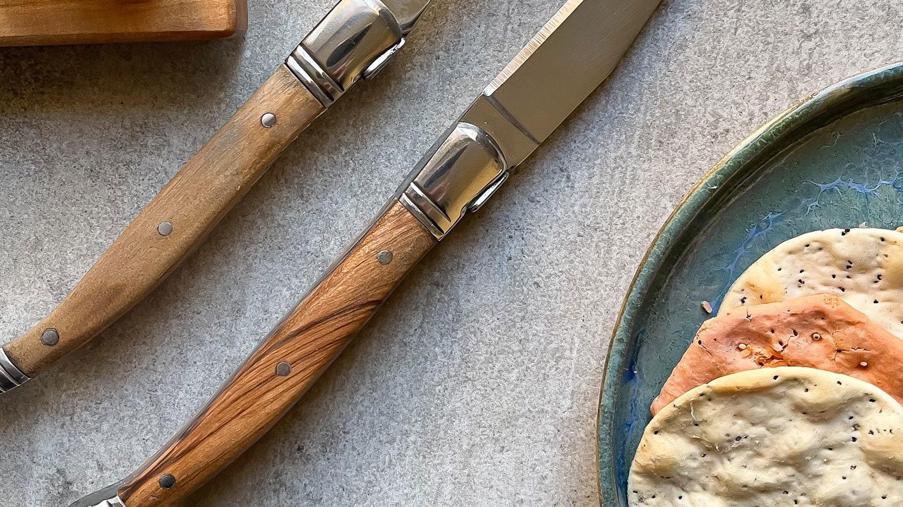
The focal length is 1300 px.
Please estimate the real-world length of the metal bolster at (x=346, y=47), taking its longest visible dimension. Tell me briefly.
2.4 cm, roughly.

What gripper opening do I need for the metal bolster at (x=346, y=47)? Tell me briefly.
1.6 cm or so.

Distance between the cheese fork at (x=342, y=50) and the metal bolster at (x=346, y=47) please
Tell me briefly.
approx 0.1 cm

